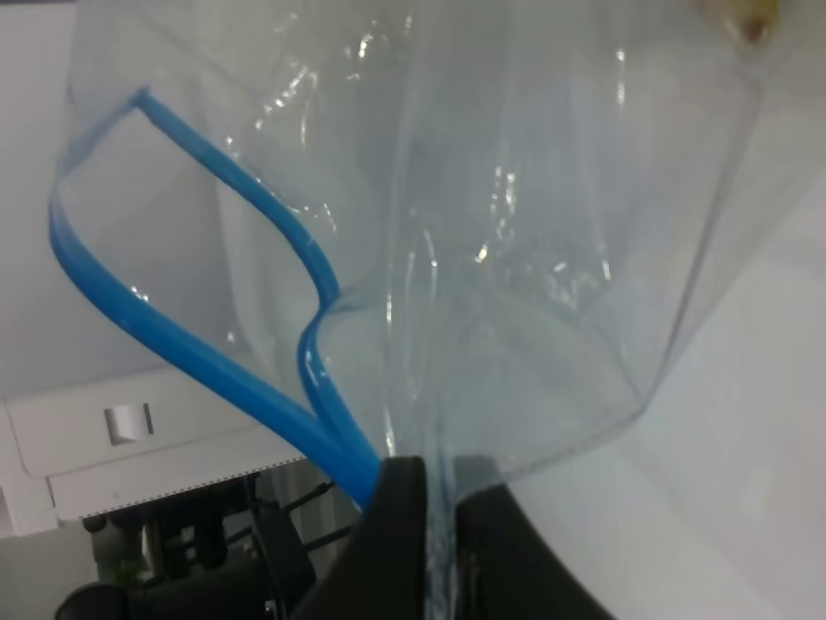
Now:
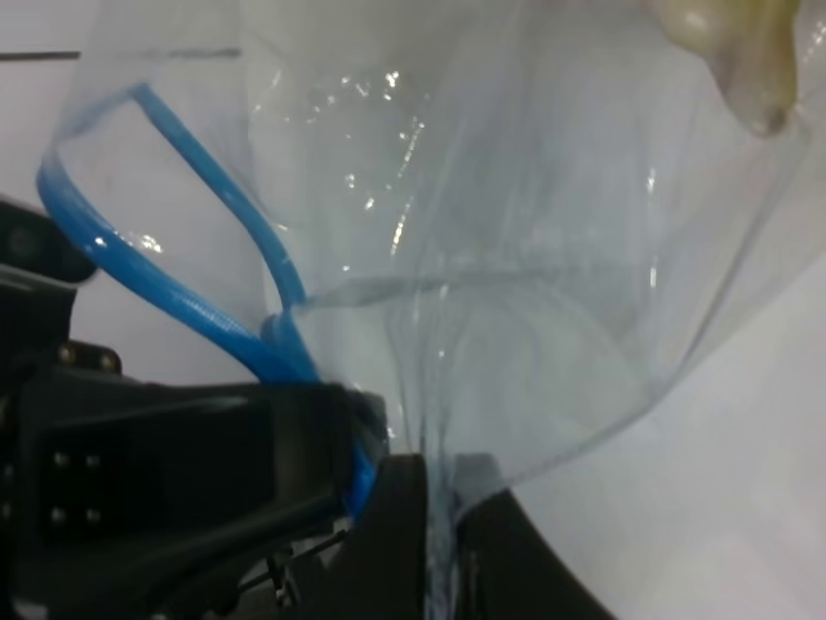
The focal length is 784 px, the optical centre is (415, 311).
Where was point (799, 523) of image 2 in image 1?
[735, 464]
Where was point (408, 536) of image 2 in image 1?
on the gripper
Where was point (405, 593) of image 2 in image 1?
on the gripper
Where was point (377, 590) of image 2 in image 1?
on the gripper
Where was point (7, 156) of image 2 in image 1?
out of view
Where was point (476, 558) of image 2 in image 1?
on the gripper
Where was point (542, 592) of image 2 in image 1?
on the gripper
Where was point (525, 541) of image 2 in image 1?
on the gripper
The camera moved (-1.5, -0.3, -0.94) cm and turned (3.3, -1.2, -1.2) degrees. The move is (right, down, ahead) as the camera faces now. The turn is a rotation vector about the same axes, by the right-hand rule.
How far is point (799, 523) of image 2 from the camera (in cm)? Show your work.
Same point in image 1: (735, 464)
Lens distortion: small
Corrected for the turn = (735, 464) rotated by (-3.3, 1.2, 1.2) degrees = (755, 520)
Disparity in x = 755 - 799 = -44 px
Pixels from centre = 755 - 415 = 340 px
Depth = (focal length × move right - pixels from centre × move ahead) / disparity = (784 × (-1.5) - 340 × (-0.94)) / (-44) = (-1176 - (-319.6)) / (-44) = -856.4 / (-44) = 19.5 cm
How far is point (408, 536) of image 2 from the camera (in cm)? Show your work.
Same point in image 1: it moves with the camera, so can't triangulate
Depth ≈ 9.2 cm
